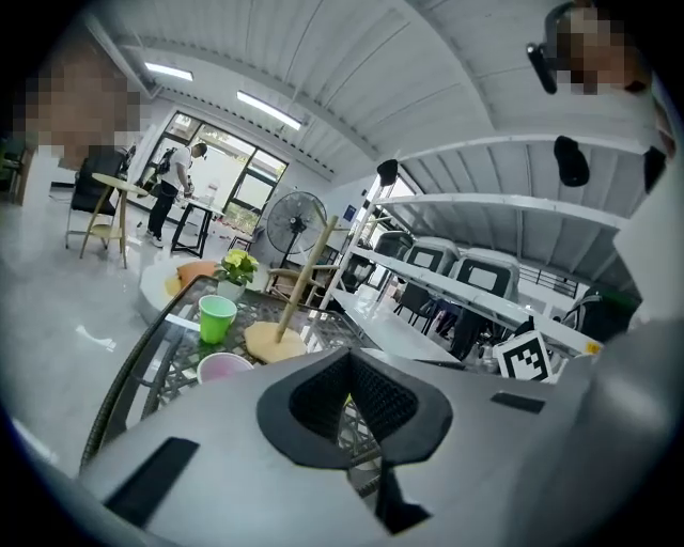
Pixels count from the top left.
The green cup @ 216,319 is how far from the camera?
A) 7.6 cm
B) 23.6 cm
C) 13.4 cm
B) 23.6 cm
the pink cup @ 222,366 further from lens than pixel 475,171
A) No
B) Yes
A) No
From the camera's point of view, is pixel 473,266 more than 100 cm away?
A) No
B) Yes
A) No
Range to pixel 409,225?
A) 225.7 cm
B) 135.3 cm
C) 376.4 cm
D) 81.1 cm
B) 135.3 cm
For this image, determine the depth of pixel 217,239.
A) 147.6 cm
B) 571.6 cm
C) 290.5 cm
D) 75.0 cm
C) 290.5 cm
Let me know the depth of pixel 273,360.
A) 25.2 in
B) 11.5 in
B) 11.5 in
